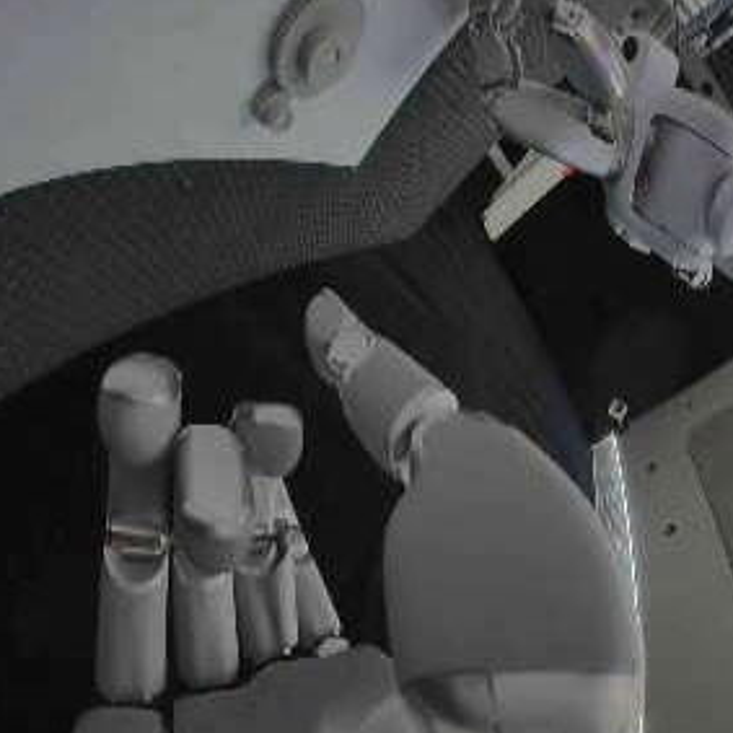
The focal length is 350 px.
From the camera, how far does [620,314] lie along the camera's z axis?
8.333 ft

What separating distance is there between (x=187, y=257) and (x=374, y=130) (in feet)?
0.635

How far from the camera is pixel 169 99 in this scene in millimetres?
140

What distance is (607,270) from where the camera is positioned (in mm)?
2449

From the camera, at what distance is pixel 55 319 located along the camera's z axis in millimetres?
170

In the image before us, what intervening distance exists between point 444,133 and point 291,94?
0.309m

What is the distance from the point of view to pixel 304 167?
11.19 inches

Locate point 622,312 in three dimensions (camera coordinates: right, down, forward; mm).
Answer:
(2156, -455, 2521)

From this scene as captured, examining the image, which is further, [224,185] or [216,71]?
[224,185]

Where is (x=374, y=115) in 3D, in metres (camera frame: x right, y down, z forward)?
(0.008, -0.183, 0.292)

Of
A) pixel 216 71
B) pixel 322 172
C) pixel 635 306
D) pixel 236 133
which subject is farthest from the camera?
pixel 635 306

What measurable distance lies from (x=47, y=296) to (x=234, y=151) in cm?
13.6

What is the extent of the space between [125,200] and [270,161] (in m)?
0.112

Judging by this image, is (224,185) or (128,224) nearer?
(128,224)

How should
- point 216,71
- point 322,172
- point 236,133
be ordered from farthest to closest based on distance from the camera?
point 322,172 → point 236,133 → point 216,71

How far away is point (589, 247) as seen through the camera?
2.454m

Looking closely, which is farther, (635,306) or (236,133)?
(635,306)

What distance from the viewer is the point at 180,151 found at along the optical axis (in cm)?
17.2

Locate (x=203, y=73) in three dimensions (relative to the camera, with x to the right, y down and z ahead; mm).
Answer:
(-78, -121, 144)

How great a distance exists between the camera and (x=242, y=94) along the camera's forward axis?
0.174 metres

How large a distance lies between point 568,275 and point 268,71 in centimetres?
306.5

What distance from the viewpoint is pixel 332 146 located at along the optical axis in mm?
287

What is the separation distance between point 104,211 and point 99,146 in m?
0.038
